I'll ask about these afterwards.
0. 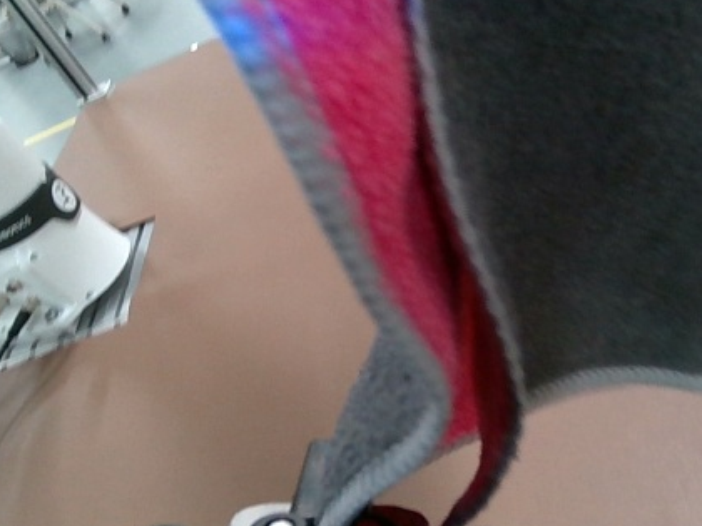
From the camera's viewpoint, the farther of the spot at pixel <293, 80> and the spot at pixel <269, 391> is the spot at pixel <269, 391>.
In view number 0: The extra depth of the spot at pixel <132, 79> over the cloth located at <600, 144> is 119.9 cm.
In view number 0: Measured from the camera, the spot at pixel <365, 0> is 9.7 cm away.
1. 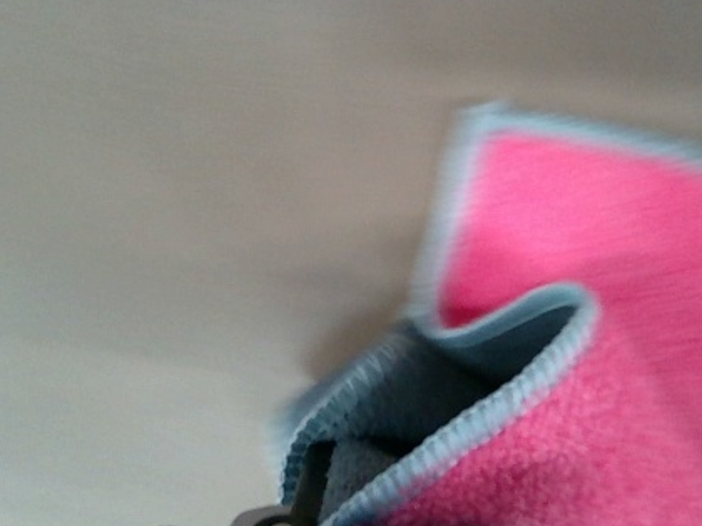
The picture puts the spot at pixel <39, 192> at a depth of 19.3 cm.
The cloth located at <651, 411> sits 16.1 cm from the camera.
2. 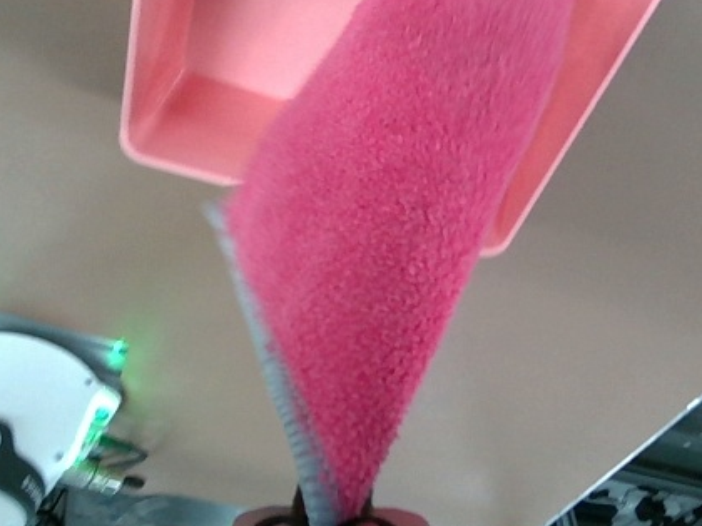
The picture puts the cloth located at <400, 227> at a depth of 15.8 cm.
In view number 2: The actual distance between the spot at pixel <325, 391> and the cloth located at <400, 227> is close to 4.4 cm.
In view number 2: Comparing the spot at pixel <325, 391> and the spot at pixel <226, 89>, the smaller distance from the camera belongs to the spot at pixel <325, 391>.
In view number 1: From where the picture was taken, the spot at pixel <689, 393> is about 16.6 cm away.
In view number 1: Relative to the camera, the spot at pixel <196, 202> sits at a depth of 18.1 cm.
